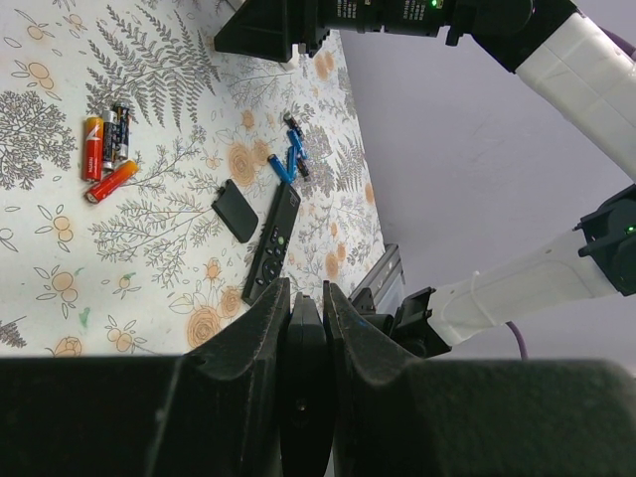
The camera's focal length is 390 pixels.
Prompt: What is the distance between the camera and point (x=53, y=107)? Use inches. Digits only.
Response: 10

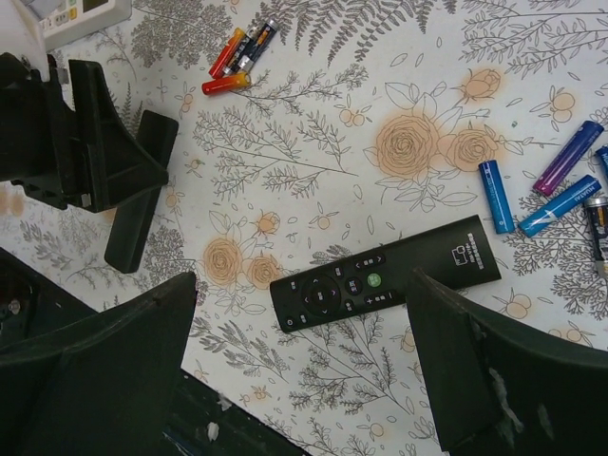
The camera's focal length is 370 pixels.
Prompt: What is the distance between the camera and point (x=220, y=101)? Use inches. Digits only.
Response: 12

